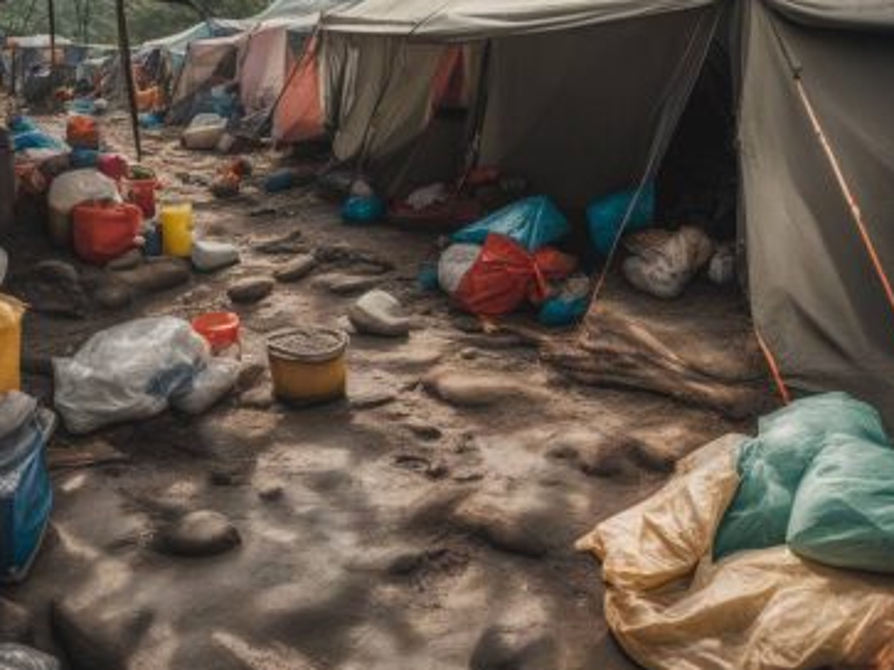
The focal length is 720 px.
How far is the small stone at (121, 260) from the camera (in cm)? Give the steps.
Opposite edges: (105, 269), (141, 250)
True size ≈ 35.6 cm
Size in the image = √((141 - 105)² + (269 - 250)²) = 41 px
Distance = focal length × true size / size in the image = 720 × 35.6 / 41 = 625.2 cm
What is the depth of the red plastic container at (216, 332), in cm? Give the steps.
Opposite edges: (192, 326), (241, 326)
True size ≈ 31.7 cm
Size in the image = 241 - 192 = 49 px
Distance = focal length × true size / size in the image = 720 × 31.7 / 49 = 465.8 cm
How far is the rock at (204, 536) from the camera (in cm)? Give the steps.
Opposite edges: (157, 539), (240, 533)
True size ≈ 33.9 cm
Size in the image = √((240 - 157)² + (539 - 533)²) = 83 px
Distance = focal length × true size / size in the image = 720 × 33.9 / 83 = 294.1 cm
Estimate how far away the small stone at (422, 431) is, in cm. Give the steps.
Opposite edges: (406, 424), (441, 436)
True size ≈ 20.1 cm
Size in the image = √((441 - 406)² + (436 - 424)²) = 37 px
Distance = focal length × true size / size in the image = 720 × 20.1 / 37 = 391.1 cm
